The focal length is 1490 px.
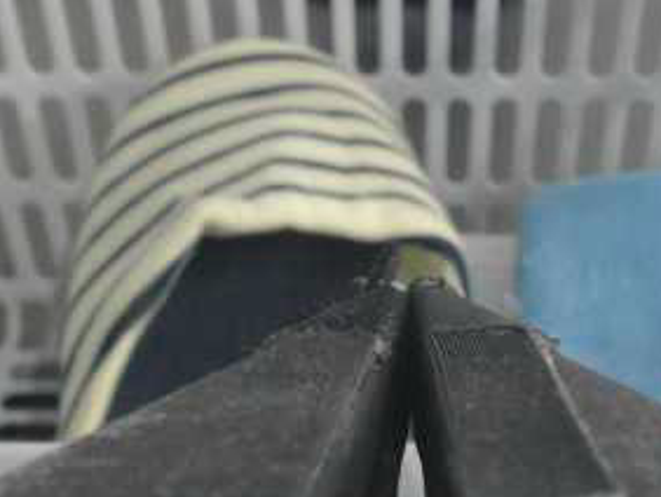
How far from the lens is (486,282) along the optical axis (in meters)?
0.48

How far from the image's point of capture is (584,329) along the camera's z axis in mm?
422

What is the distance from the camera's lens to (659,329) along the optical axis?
0.42 metres

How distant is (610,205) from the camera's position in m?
0.46

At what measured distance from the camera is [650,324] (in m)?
0.42
